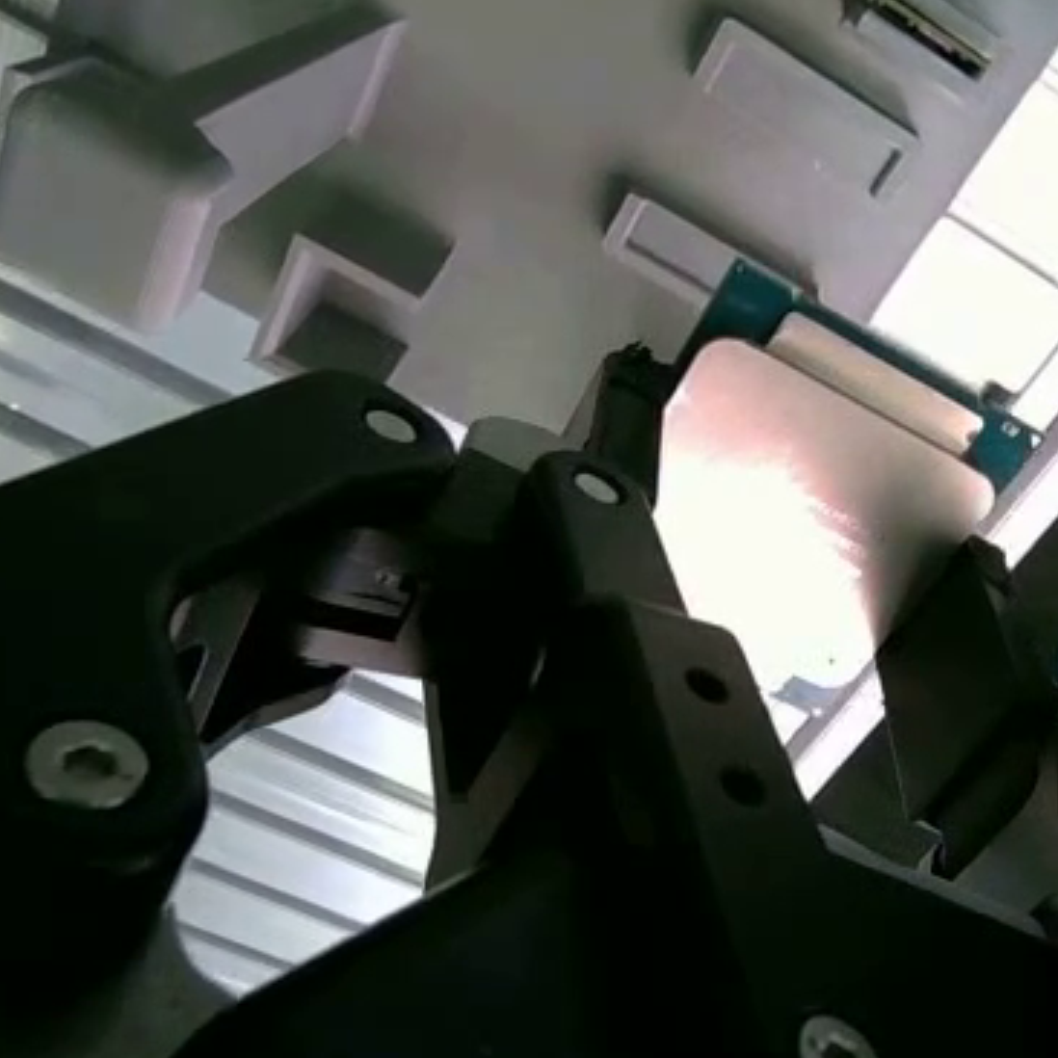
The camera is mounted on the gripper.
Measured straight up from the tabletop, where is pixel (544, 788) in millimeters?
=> 239
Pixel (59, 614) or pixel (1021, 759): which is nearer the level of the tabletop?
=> pixel (1021, 759)
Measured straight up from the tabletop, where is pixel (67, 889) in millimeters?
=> 267
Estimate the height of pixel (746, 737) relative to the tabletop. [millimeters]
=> 242
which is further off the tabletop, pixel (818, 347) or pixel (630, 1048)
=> pixel (630, 1048)
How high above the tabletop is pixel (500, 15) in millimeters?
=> 0
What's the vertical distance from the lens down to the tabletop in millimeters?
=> 306
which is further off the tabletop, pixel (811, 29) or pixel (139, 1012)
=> pixel (139, 1012)
